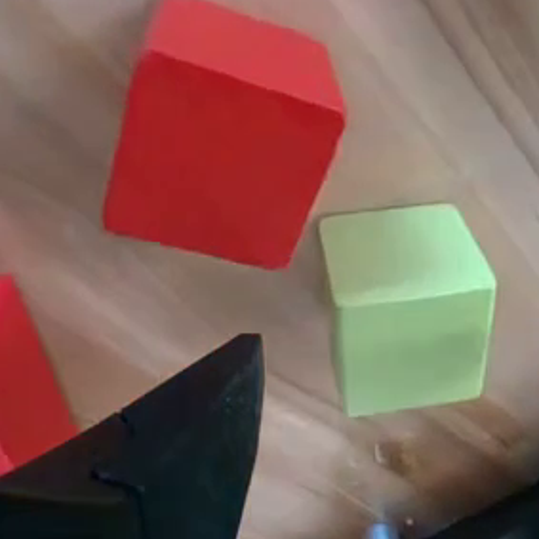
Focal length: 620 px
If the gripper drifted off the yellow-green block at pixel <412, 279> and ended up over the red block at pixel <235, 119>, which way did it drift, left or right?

Left.

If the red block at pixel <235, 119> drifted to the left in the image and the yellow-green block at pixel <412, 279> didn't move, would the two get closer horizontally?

No.

